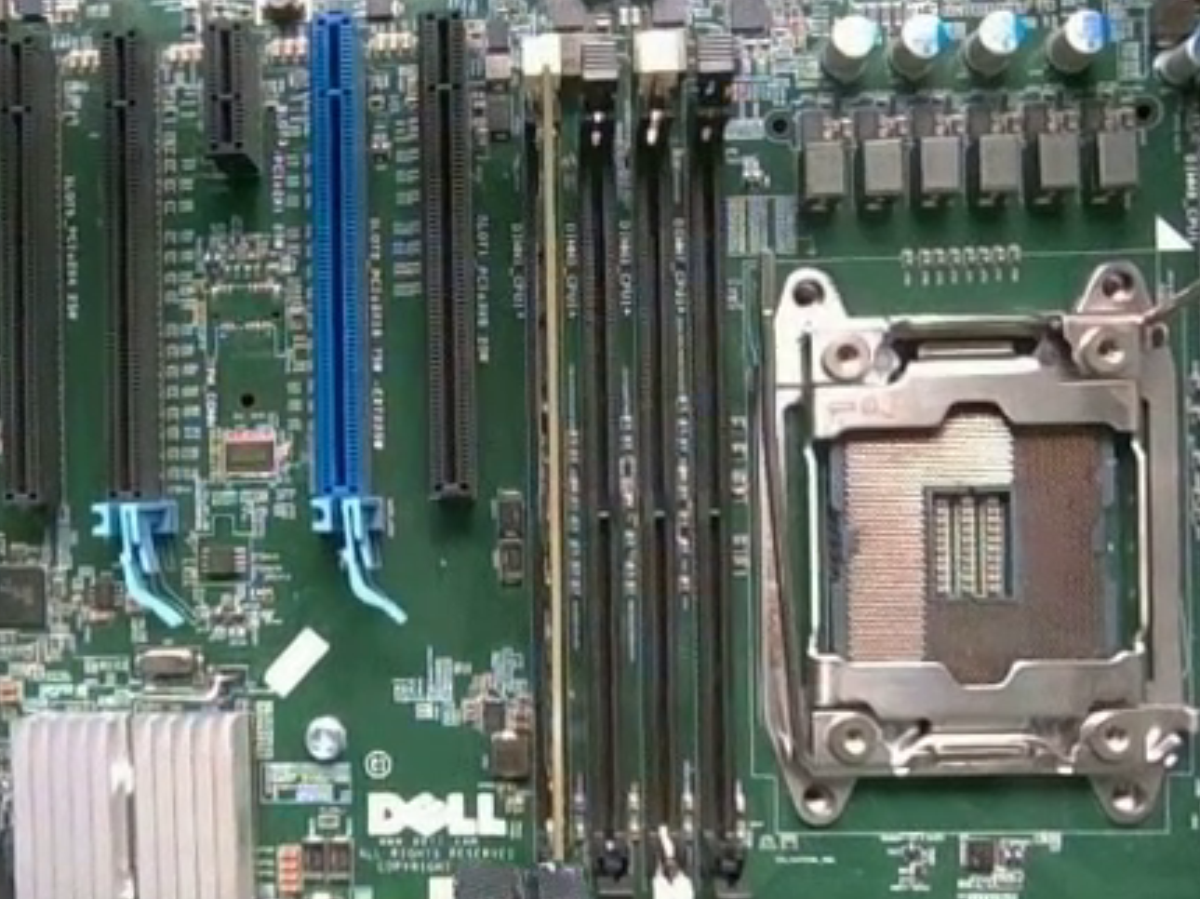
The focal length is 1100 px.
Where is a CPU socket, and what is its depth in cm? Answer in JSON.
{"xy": [969, 498], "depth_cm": 20.0}
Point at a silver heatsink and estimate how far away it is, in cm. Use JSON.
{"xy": [132, 805], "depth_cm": 20.7}
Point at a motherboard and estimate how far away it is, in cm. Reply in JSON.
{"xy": [593, 395], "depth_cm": 20.5}
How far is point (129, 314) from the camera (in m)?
0.208
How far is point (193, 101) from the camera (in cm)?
21.4
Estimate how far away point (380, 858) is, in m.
0.210
